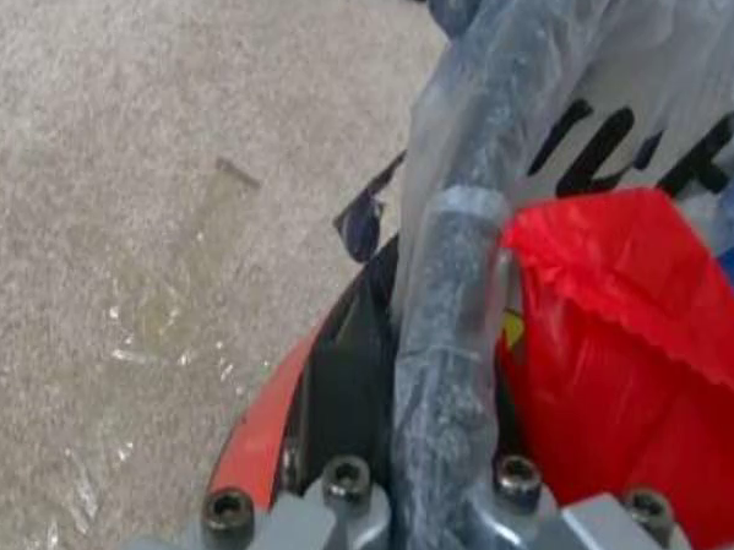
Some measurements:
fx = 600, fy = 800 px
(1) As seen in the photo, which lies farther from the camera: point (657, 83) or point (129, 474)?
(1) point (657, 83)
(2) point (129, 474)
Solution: 2
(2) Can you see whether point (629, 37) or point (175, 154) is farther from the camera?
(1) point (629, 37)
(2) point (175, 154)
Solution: 2
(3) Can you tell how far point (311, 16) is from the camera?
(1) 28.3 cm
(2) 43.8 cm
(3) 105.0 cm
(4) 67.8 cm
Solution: 4
